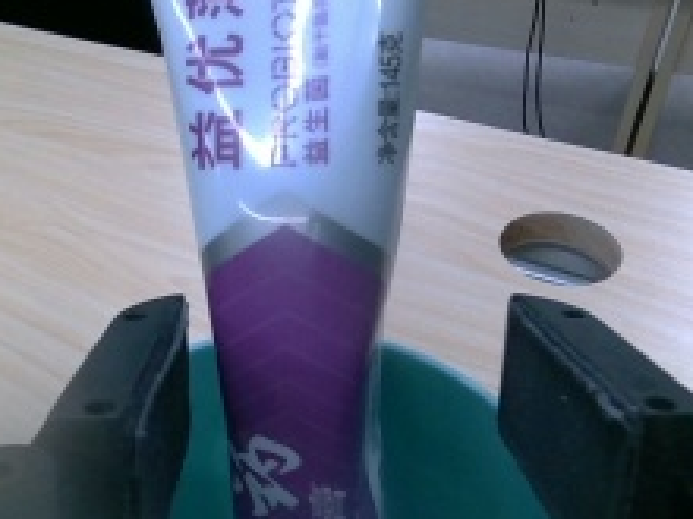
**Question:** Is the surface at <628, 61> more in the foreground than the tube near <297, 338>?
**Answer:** nope

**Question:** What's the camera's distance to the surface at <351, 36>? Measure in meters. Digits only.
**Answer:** 0.074

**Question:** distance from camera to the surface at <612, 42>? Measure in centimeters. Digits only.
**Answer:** 126.8

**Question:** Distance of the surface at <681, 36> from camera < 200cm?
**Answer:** yep

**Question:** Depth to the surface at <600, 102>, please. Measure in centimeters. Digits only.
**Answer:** 134.6

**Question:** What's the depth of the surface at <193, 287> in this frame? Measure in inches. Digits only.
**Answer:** 11.3

